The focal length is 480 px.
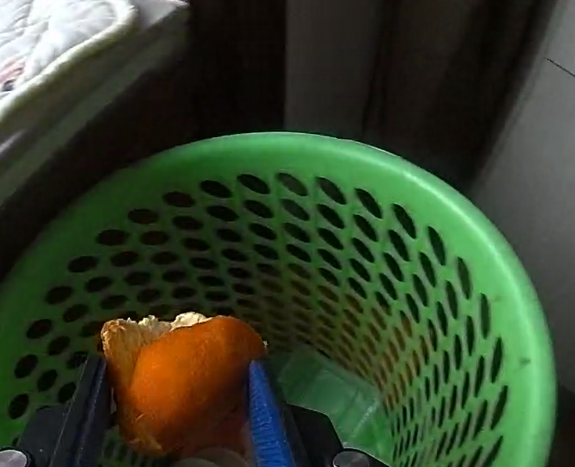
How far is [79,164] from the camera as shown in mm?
252

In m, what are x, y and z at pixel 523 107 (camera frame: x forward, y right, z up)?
(0.428, 0.240, 0.122)

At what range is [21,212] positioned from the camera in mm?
226

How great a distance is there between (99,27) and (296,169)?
5.40 inches

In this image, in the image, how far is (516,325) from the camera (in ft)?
0.641

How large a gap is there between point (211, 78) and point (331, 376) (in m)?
0.268

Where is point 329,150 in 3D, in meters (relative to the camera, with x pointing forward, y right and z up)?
(0.263, 0.024, 0.045)

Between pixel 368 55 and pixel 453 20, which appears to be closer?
pixel 453 20

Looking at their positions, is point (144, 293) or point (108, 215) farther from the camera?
point (144, 293)

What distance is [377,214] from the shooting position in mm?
273

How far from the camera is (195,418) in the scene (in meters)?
0.111

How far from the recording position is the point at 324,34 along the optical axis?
43.2 cm

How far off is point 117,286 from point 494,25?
23.28 inches

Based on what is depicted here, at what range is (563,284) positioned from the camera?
0.543m

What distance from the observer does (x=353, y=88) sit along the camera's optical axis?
63.8cm

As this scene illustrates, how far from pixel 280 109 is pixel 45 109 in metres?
0.236

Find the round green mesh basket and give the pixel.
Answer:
(510, 291)

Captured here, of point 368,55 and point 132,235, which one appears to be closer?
point 132,235

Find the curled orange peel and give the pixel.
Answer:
(174, 381)
